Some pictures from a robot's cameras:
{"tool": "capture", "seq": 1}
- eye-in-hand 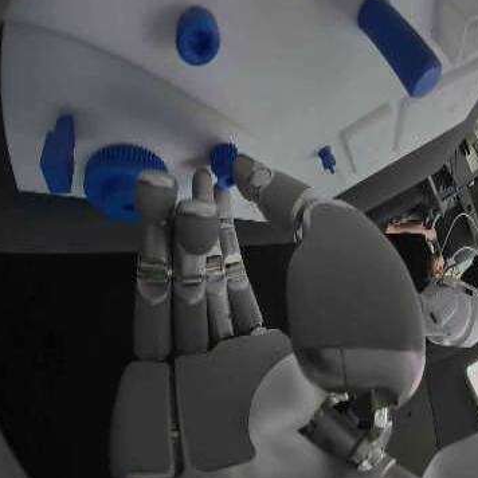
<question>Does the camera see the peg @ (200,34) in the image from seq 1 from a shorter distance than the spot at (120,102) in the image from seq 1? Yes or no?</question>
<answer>yes</answer>
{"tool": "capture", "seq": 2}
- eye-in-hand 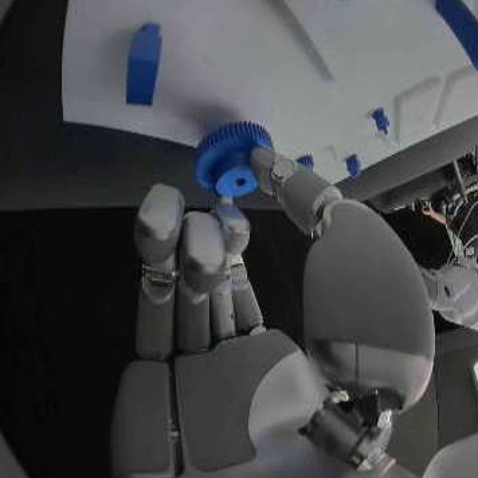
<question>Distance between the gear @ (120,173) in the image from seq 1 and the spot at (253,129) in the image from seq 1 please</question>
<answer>3.3 inches</answer>
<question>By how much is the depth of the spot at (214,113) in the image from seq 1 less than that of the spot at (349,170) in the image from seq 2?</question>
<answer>4.9 inches</answer>
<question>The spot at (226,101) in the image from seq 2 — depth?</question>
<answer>4.4 inches</answer>
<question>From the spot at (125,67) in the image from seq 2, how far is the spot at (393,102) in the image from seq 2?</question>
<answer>8.5 inches</answer>
